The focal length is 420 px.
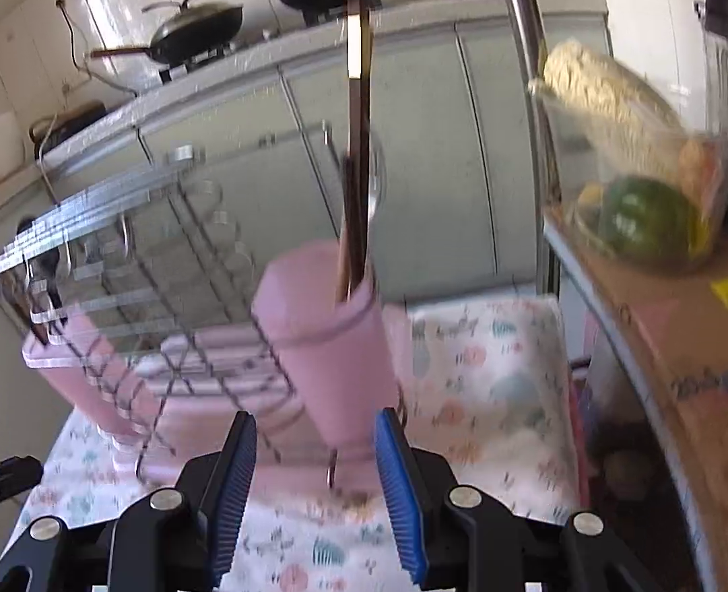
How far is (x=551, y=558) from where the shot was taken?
6.5 cm

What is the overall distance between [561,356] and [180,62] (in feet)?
3.943

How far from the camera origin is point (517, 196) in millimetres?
960

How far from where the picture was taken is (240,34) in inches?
46.39

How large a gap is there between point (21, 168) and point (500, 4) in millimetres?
1281

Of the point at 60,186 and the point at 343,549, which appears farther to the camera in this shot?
the point at 60,186

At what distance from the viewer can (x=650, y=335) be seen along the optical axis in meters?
0.278

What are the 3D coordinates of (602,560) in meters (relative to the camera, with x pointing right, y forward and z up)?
(0.046, 0.056, -0.047)

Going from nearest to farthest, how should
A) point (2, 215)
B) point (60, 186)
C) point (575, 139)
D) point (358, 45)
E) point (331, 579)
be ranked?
point (358, 45)
point (331, 579)
point (575, 139)
point (2, 215)
point (60, 186)

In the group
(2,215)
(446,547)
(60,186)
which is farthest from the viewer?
(60,186)

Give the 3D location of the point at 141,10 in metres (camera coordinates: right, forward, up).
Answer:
(-0.764, 1.080, 1.061)

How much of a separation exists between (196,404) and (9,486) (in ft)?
0.614

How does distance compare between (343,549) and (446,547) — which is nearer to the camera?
(446,547)

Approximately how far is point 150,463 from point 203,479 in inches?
10.48

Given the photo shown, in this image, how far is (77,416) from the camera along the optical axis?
39.0 cm

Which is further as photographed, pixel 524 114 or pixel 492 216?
pixel 492 216

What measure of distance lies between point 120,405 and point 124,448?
0.054 m

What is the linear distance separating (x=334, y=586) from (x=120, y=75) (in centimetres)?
170.0

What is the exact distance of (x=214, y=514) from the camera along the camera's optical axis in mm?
71

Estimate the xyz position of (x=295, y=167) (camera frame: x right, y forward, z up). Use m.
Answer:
(-0.155, 0.930, 0.302)

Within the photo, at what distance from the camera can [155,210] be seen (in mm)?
983

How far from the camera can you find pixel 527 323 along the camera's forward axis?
0.341m

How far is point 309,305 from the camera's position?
0.187 m
